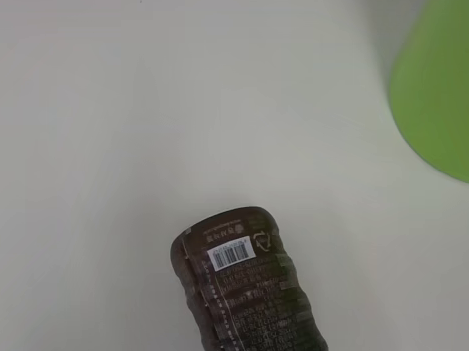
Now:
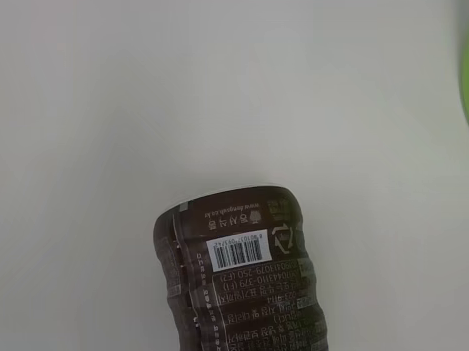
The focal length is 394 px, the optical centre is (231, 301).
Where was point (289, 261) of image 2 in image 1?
[269, 256]
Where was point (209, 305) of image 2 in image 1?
[216, 296]
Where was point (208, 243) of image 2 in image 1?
[208, 252]
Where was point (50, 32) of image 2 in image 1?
[80, 134]
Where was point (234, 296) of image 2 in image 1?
[232, 286]
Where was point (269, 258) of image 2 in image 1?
[254, 255]
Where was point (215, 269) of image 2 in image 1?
[216, 269]
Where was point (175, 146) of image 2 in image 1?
[179, 197]
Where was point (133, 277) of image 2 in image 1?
[160, 298]
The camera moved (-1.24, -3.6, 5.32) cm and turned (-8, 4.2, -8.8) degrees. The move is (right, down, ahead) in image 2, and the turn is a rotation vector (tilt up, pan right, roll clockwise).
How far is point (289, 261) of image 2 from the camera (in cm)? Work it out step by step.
Same point in image 1: (269, 256)
Lens distortion: small
With the camera's turn undone = (269, 256) rotated by (8, -4.2, 8.8) degrees = (251, 204)
Shift in y = 204 - 261 = -57 px
Pixels from centre = 204 - 301 = -97 px
Depth = (focal length * move down - pixels from centre * move ahead) / shift = (394 * (-3.6) - (-97) * 5.32) / (-57) = (-1418.4 - (-516.04)) / (-57) = -902.36 / (-57) = 15.8 cm
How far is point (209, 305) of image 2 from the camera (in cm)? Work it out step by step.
Same point in image 1: (216, 296)
Lens distortion: small
With the camera's turn undone = (216, 296) rotated by (8, -4.2, 8.8) degrees = (192, 236)
Shift in y = 236 - 305 = -69 px
Pixels from centre = 236 - 301 = -65 px
Depth = (focal length * move down - pixels from centre * move ahead) / shift = (394 * (-3.6) - (-65) * 5.32) / (-69) = (-1418.4 - (-345.8)) / (-69) = -1072.6 / (-69) = 15.5 cm
